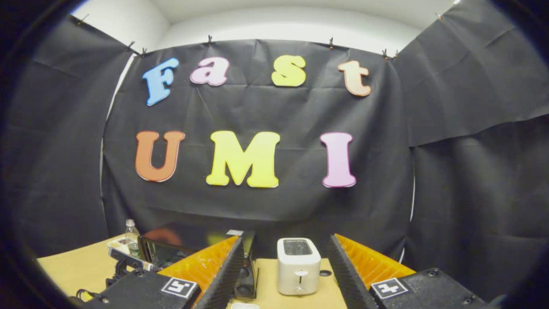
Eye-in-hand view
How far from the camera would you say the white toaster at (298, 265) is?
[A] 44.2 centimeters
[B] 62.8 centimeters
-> A
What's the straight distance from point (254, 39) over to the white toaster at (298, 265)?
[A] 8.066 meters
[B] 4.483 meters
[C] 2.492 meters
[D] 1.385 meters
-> D
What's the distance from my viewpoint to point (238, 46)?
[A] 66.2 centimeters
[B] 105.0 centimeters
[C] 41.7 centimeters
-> B
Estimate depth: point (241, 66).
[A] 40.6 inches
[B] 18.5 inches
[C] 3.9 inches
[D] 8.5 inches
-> A
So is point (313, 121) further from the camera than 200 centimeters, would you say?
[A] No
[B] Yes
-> A
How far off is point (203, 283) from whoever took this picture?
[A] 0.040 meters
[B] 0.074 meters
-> B
